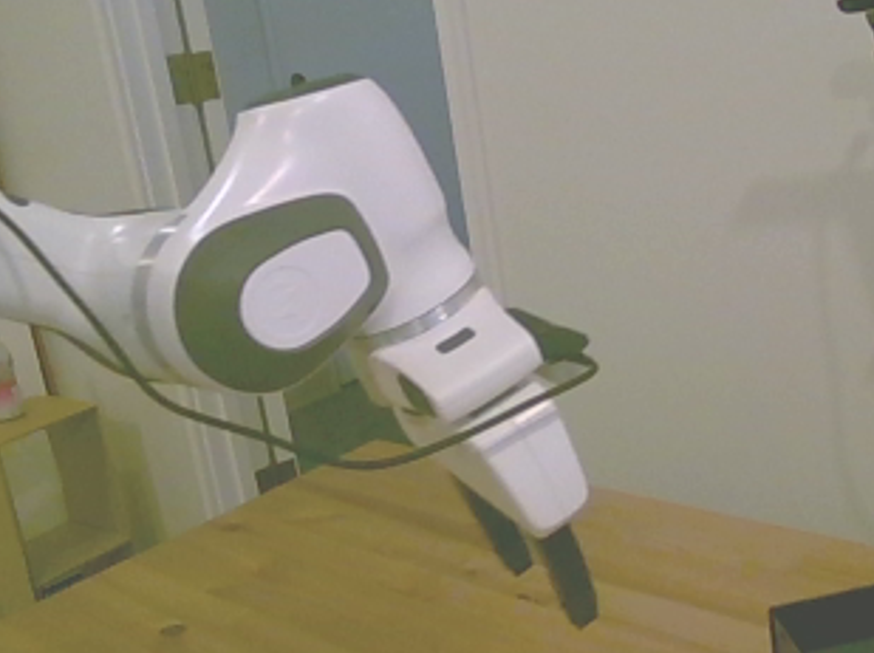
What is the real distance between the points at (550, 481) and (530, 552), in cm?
18.2
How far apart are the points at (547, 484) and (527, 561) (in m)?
0.184
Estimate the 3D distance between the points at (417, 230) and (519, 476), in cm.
13.8
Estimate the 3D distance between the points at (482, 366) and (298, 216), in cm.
12.0
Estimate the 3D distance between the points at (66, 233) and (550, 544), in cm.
30.9
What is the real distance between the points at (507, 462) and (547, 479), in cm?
2.4
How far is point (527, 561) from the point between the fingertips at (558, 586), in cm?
4.0
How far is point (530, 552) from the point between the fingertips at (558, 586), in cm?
4.1
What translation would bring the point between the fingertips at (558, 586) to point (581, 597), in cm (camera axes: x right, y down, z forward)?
1.3, -0.6, -5.2
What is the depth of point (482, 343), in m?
0.586
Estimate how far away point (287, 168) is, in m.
0.545
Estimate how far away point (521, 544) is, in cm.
74.1
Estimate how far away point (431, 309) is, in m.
0.592
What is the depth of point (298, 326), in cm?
52.7
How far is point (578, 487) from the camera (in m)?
0.586
